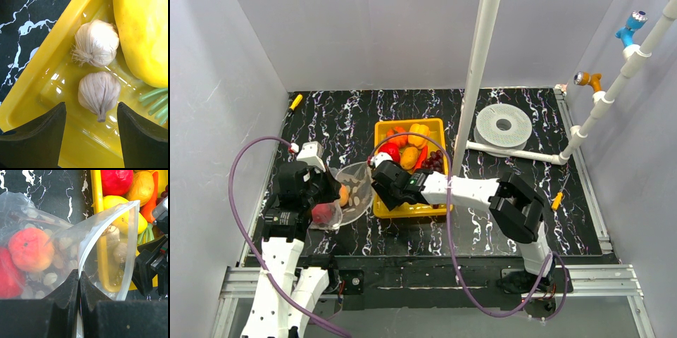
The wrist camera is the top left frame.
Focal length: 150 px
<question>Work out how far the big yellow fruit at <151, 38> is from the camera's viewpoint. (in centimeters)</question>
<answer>13.1 centimeters</answer>
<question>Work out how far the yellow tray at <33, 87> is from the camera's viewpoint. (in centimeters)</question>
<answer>14.4 centimeters</answer>
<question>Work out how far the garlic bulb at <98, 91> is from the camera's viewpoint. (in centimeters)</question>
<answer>15.1 centimeters</answer>
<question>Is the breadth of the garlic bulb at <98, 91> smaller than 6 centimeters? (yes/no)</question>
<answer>Yes</answer>
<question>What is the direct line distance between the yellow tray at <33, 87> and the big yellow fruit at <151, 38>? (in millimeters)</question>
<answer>116 millimeters</answer>
